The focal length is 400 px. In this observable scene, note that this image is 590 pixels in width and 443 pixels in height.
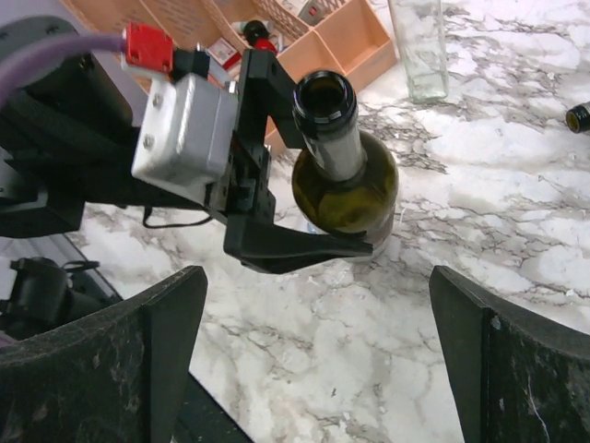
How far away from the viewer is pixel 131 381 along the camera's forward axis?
9.7 centimetres

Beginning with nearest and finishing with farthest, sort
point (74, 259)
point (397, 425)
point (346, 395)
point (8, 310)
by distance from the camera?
point (397, 425) < point (346, 395) < point (8, 310) < point (74, 259)

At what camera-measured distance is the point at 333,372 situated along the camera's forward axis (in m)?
0.426

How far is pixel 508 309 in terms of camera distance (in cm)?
9.4

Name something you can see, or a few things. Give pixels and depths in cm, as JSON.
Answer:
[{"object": "wine bottle", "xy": [346, 180], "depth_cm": 23.1}]

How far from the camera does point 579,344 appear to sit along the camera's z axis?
2.80 inches

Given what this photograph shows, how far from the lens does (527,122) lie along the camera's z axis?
0.459m

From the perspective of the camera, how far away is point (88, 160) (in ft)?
0.791

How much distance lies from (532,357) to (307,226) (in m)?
0.449

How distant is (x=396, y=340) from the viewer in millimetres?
414

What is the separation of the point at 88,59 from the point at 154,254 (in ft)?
1.389

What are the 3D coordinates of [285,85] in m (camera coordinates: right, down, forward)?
(-0.005, -0.086, 0.255)

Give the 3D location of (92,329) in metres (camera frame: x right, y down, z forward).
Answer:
(-0.043, 0.023, 0.090)

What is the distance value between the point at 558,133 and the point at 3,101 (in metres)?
0.505

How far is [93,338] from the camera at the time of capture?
0.280 ft

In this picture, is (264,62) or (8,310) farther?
(8,310)

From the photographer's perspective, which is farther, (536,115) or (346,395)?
(536,115)

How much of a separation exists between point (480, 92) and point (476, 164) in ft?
0.366
